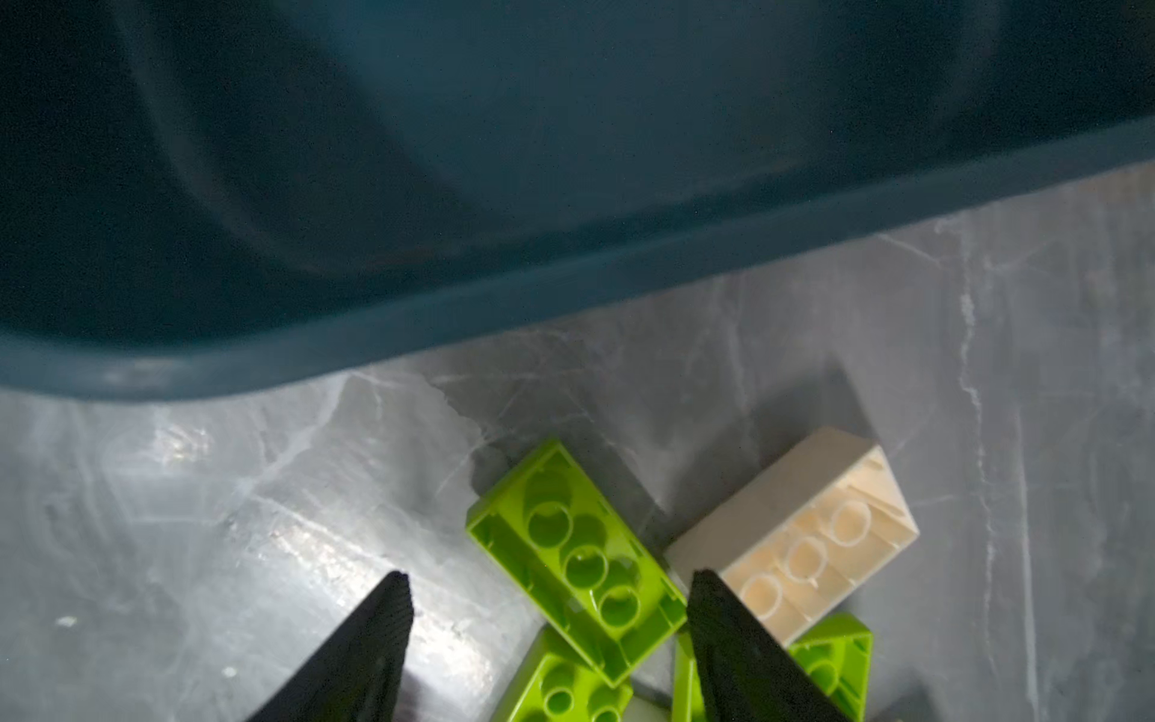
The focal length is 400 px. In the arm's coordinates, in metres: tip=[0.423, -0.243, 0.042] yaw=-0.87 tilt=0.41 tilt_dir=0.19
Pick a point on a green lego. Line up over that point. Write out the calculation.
Green lego: pixel (578, 563)
Spot straight below the gripper: (539, 555)
Offset right in the image ≈ 0.011 m
Offset up in the image ≈ -0.004 m
Image right, in the arm's axes = (cos(yaw), sin(yaw)) = (cos(-0.87), sin(-0.87)) = (0.645, -0.764)
Image up, in the arm's axes = (-sin(yaw), cos(yaw)) = (0.764, 0.645)
Move = offset right × image right + offset up × image up = 0.011 × (0.645, -0.764) + (-0.004) × (0.764, 0.645) = (0.004, -0.011) m
New position = tip + move = (0.423, -0.243) + (0.004, -0.011) = (0.427, -0.254) m
Length of the move = √(0.004² + (-0.011)²) = 0.012 m
Lined up already (within 0.02 m)? 0.012 < 0.02, so yes
